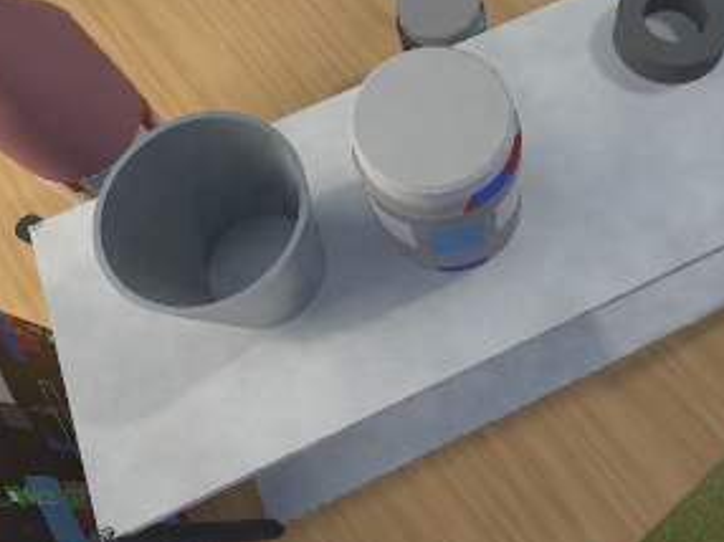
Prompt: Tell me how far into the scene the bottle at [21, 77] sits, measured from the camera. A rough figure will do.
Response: 435 millimetres

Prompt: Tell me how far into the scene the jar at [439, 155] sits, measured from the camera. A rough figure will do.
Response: 269 millimetres

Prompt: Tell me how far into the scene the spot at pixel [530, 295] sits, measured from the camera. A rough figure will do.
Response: 346 millimetres

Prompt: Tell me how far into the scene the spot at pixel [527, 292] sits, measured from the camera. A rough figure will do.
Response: 347 millimetres

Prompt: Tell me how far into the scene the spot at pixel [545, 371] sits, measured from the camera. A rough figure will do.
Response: 570 millimetres

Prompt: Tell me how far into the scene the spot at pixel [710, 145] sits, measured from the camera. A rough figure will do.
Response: 349 millimetres

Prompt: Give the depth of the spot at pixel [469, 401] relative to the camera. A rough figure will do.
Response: 575 millimetres

